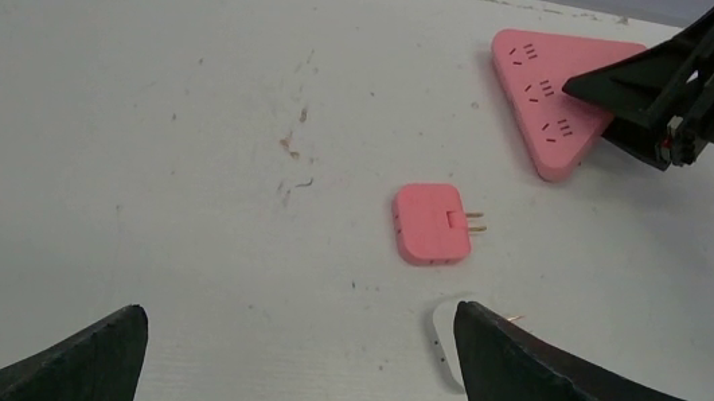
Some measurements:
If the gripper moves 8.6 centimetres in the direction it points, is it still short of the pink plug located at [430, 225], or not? Yes
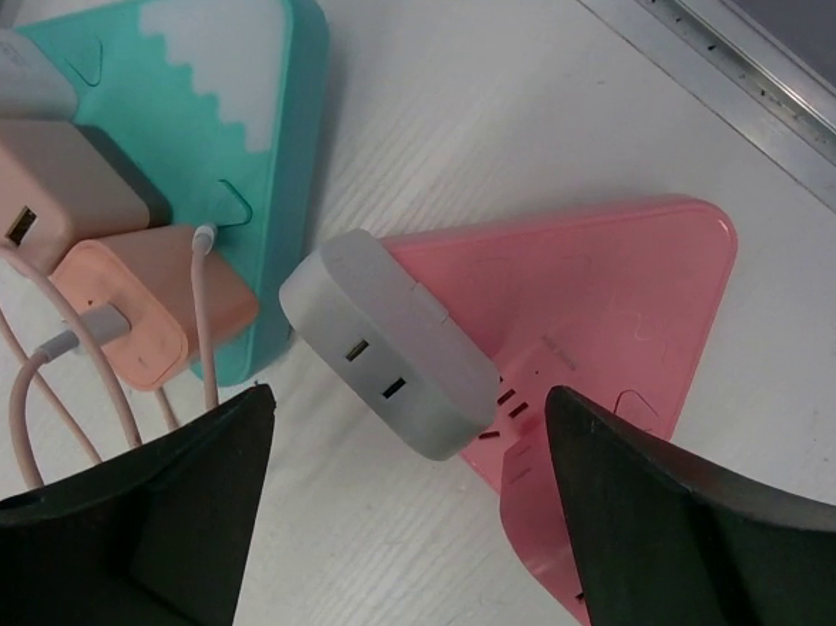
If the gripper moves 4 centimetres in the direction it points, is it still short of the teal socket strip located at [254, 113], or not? Yes
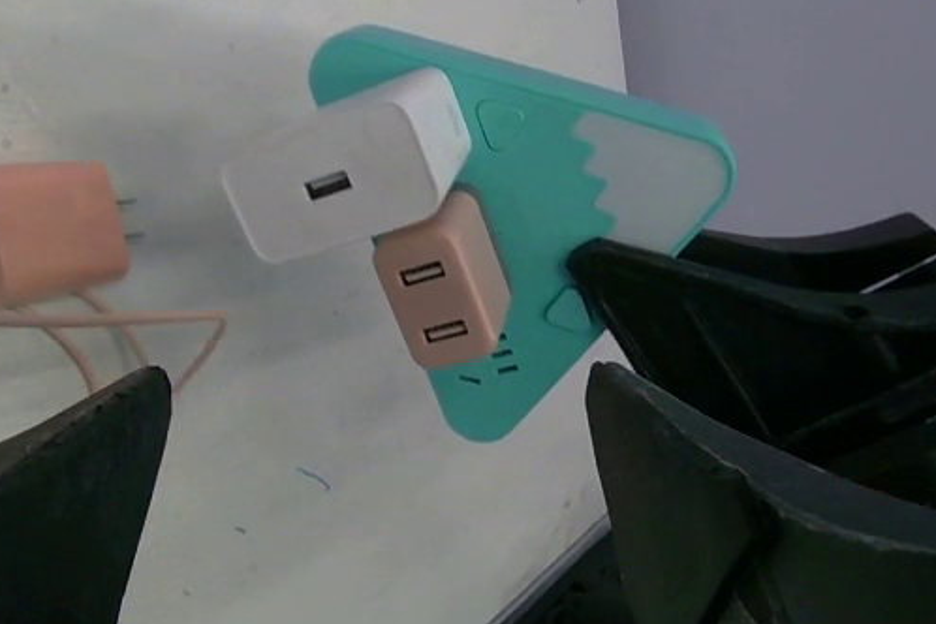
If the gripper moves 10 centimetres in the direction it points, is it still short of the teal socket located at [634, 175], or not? No
